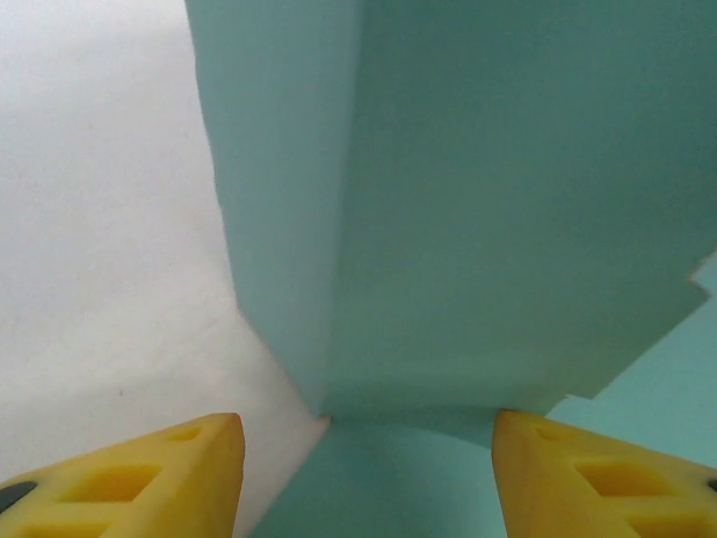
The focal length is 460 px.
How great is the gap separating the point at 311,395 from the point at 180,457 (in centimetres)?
4.0

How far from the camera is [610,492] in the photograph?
7.2 centimetres

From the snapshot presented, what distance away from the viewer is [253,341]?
12.0cm

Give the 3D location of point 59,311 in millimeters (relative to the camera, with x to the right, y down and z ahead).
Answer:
(-73, 10, 109)

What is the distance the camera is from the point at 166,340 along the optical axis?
0.113 m

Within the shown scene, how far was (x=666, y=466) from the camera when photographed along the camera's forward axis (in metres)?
0.067

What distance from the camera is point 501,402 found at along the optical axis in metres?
0.107

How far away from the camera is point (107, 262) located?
0.388ft

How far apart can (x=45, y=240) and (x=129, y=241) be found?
2.0 centimetres

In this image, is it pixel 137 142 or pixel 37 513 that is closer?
pixel 37 513

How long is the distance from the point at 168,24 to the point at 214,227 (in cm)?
9.0

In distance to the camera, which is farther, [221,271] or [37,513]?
[221,271]

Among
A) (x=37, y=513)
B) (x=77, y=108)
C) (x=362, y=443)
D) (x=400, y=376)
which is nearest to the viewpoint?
(x=37, y=513)

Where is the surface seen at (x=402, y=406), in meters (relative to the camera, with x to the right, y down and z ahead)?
(0.010, 0.033, 0.108)

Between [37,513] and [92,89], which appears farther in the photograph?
[92,89]

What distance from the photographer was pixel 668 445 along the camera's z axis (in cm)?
13.9

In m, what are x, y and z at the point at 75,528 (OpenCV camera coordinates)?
(-0.037, 0.034, 0.058)

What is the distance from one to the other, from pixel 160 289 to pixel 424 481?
3.33 inches

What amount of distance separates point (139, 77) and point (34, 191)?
55mm

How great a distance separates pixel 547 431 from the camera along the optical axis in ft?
0.262

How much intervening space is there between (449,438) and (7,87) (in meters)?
0.165

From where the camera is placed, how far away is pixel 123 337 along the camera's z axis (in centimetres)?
11.1

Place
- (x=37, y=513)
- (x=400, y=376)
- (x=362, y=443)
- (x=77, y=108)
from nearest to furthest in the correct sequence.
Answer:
(x=37, y=513), (x=400, y=376), (x=362, y=443), (x=77, y=108)
